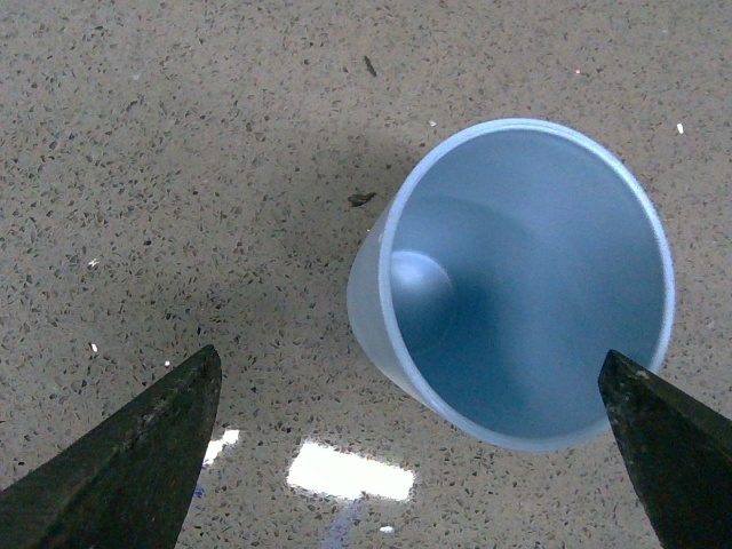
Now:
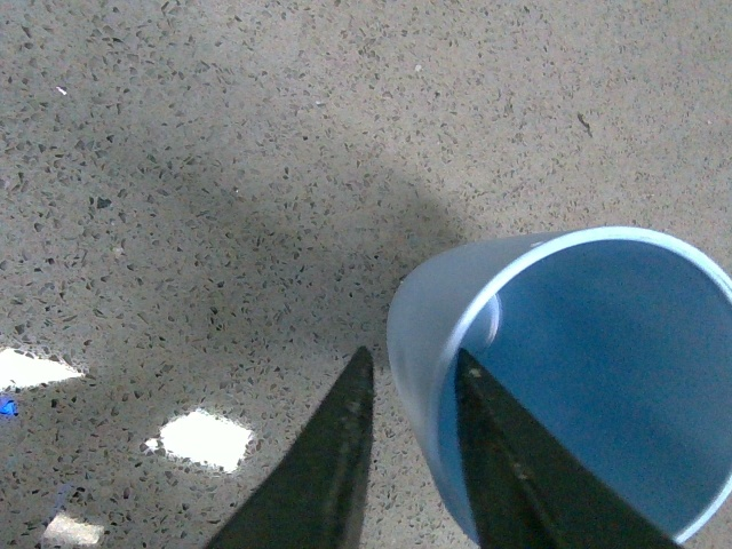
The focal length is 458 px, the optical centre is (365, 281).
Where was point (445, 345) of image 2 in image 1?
moved
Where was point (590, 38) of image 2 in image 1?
out of view
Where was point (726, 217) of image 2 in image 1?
out of view
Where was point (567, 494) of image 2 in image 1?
on the gripper
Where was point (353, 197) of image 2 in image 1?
hidden
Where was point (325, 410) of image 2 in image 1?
on the gripper
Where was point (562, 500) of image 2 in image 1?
on the gripper
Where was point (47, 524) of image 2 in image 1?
out of view
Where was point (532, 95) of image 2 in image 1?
out of view
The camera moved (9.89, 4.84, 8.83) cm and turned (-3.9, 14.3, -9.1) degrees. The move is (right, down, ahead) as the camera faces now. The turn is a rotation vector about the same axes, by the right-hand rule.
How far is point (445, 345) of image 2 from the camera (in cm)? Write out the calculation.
Match in image 1: it moved, so can't triangulate
Estimated depth ≈ 8.7 cm
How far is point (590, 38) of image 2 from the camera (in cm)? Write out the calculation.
Match in image 1: out of view, so can't triangulate
Estimated depth ≈ 24.7 cm
